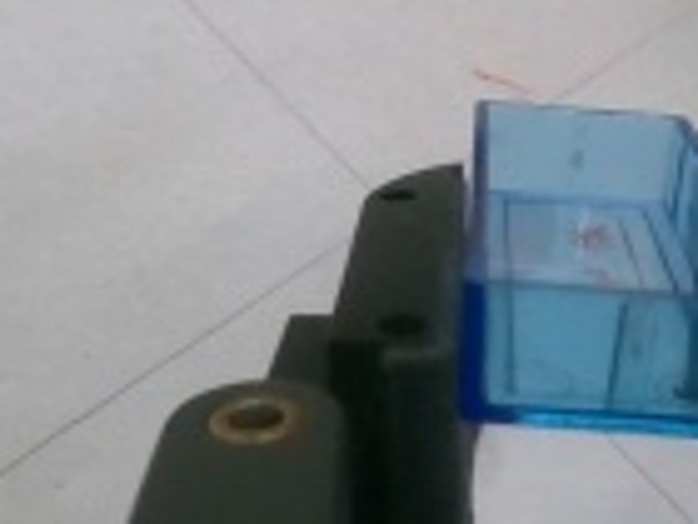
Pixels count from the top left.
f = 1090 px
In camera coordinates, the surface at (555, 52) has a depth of 23.8 cm.
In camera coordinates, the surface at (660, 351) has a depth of 9.0 cm.
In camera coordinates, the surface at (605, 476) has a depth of 18.8 cm.
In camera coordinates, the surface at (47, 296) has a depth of 19.8 cm.
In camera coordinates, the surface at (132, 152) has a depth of 21.5 cm.
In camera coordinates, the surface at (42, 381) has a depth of 18.9 cm.
